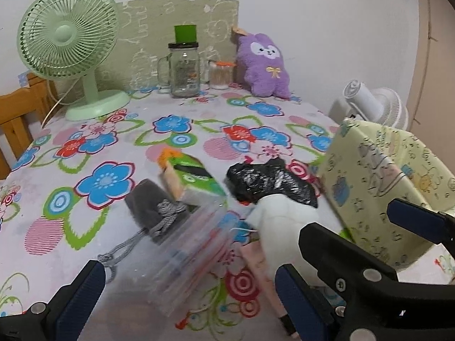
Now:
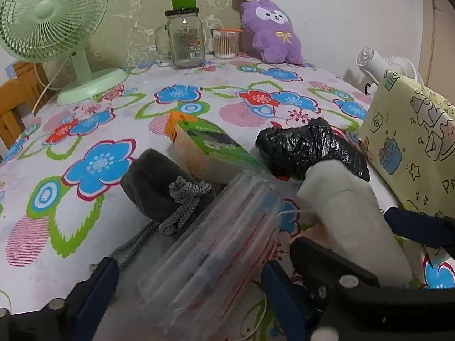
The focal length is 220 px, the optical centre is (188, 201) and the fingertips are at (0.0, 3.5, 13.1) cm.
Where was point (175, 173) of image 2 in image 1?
[163, 196]
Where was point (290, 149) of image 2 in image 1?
[250, 182]
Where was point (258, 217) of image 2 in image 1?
[215, 230]
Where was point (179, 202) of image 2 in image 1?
[164, 215]
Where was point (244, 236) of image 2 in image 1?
[204, 241]
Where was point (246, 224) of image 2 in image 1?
[206, 233]
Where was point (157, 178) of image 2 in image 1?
[150, 199]
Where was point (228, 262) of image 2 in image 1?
[191, 257]
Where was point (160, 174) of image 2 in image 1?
[152, 196]
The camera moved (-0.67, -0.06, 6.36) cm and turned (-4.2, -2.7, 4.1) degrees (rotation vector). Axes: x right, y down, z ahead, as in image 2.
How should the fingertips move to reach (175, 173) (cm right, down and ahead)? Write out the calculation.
In image 1: (163, 196)
Lens distortion: small
Without the rotation = (163, 196) rotated by (4.2, 2.7, -4.1) degrees = (172, 181)
Parallax in y = 181 - 173 = 8 px, too small to triangulate
Estimated depth ~ 11.5 cm
Right of the camera = (x - centre x) * depth / focal length = (175 - 188) * 11.5 / 220 = -0.7 cm
Down from the camera = (y - centre y) * depth / focal length = (173 - 201) * 11.5 / 220 = -1.5 cm
Offset = (right, down, depth) - fingertips = (-0.7, -1.5, 11.5) - (0.0, 3.5, 13.1) = (-0.7, -5.0, -1.6) cm
If I closed now, would that point be between the fingertips? no
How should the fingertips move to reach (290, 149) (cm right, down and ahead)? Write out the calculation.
In image 1: (250, 182)
Lens distortion: too large to triangulate
Estimated depth ~ 15.4 cm
Right of the camera ~ 7.9 cm
Down from the camera ~ -4.0 cm
Offset = (right, down, depth) - fingertips = (7.9, -4.0, 15.4) - (0.0, 3.5, 13.1) = (7.9, -7.5, 2.3) cm
If I closed now, would that point be between the fingertips? no
